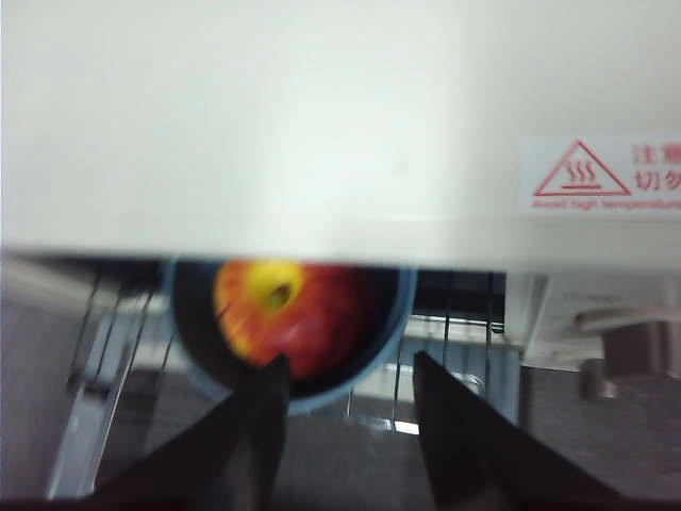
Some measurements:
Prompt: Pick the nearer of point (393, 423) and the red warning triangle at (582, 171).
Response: The red warning triangle at (582, 171), by the look of it.

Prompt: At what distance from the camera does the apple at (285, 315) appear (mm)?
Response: 213 mm.

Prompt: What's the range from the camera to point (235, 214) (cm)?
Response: The depth is 13.8 cm.

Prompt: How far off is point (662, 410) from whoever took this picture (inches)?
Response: Point (662, 410) sits about 10.5 in away.

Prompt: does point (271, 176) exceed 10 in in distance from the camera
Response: No.

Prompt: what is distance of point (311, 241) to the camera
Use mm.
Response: About 129 mm from the camera.

